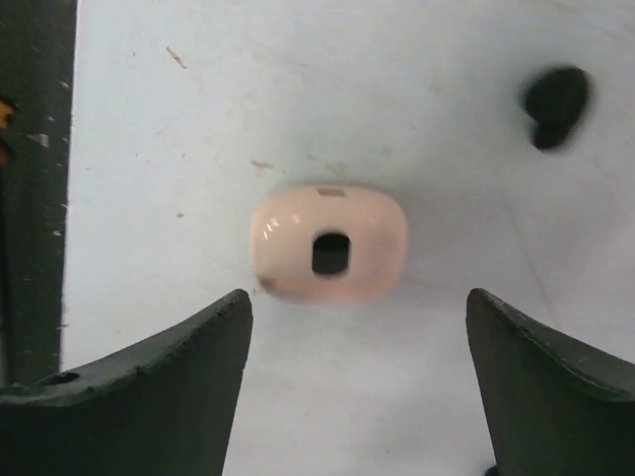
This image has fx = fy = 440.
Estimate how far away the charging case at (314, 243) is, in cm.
14.9
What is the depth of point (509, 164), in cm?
15.4
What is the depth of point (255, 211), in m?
0.156
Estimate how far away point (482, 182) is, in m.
0.158
